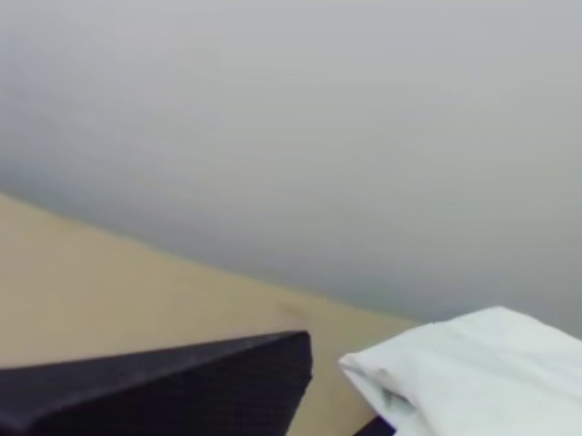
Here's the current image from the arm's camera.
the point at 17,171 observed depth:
70.6 cm
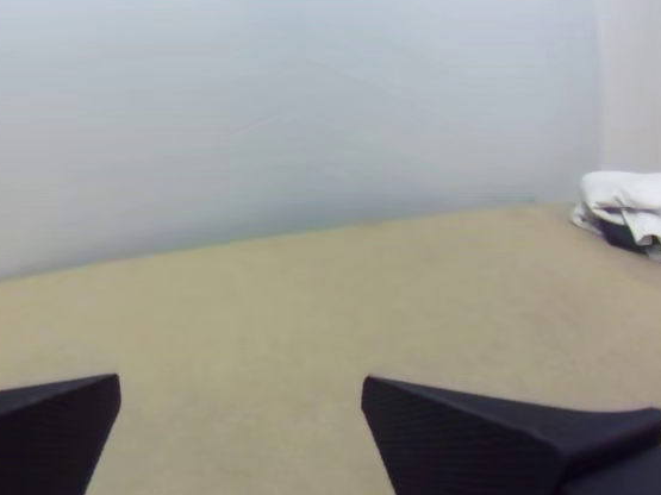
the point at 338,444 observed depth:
22.8 cm
